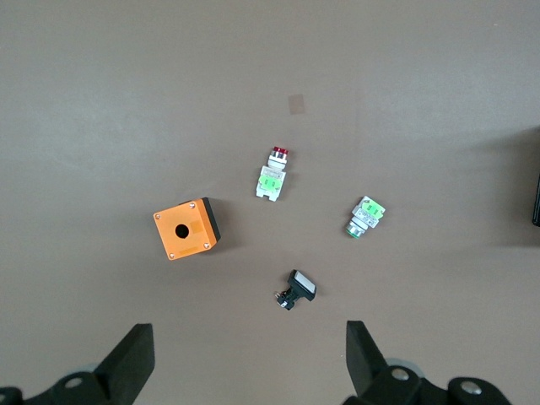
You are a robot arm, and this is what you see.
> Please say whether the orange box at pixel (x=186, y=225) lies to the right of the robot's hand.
No
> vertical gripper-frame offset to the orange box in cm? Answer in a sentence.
It's 0.5 centimetres up.
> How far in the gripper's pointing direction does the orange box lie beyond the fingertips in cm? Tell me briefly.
Something like 32.4 centimetres.
